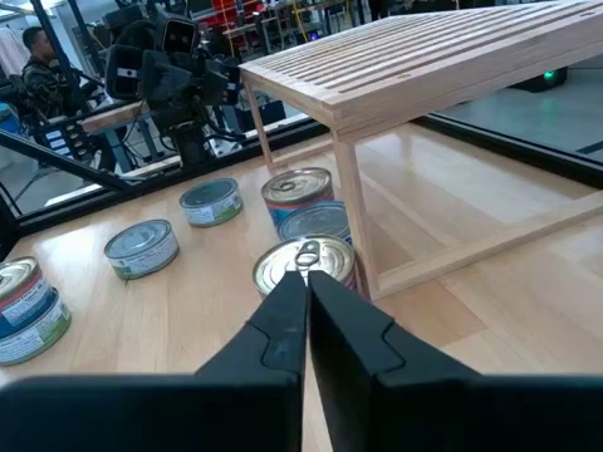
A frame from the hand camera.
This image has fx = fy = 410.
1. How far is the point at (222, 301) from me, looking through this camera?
375 mm
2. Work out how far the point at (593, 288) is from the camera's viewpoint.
307 mm
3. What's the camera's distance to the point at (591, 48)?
317 mm
